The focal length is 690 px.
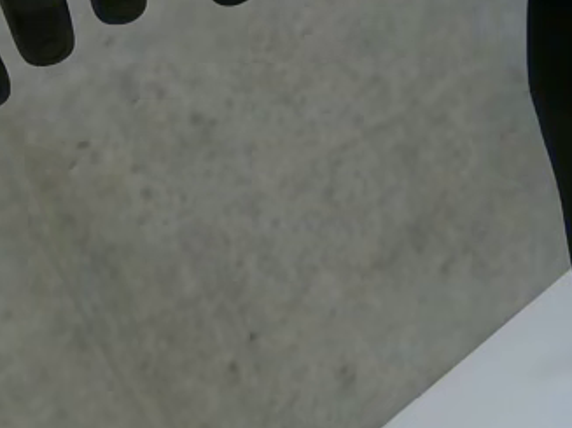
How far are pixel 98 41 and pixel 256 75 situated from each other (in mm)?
182

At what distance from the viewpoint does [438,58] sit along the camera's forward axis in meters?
0.947

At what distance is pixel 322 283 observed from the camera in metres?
0.777

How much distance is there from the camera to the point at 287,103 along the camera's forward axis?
0.812 meters

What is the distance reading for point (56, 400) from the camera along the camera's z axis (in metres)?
0.611

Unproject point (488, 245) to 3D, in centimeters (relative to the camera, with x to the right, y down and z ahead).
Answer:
(26.5, 4.2, 91.3)

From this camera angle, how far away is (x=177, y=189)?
72.0 cm

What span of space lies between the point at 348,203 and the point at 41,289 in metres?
0.368

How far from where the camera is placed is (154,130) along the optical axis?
72.3cm

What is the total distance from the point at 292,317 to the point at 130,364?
0.189 metres

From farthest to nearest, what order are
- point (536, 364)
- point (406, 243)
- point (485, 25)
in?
point (485, 25), point (406, 243), point (536, 364)

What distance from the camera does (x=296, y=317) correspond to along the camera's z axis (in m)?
0.751

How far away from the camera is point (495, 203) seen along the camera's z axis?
36.85 inches

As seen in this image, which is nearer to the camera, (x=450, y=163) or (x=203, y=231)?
(x=203, y=231)

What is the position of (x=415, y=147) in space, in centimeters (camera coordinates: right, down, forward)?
(16.3, -8.3, 89.0)

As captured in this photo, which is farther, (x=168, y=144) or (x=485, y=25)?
(x=485, y=25)

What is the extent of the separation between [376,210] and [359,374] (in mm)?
199

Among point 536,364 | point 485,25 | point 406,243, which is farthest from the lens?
point 485,25

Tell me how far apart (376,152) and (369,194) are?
5.6cm

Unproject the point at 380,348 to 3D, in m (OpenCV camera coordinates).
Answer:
(0.109, 0.157, 0.795)

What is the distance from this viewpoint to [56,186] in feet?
2.162

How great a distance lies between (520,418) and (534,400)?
0.030 meters
